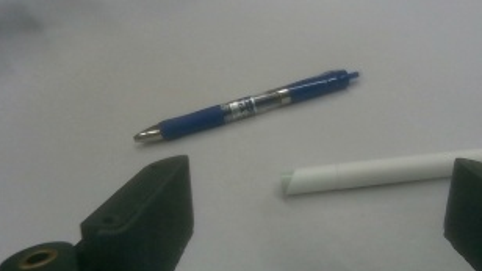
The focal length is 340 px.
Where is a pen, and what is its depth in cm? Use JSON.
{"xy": [246, 107], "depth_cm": 21.2}
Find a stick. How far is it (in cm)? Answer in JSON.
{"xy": [426, 168], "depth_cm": 17.5}
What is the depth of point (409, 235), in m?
0.16
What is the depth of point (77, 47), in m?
0.29
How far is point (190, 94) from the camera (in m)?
0.24
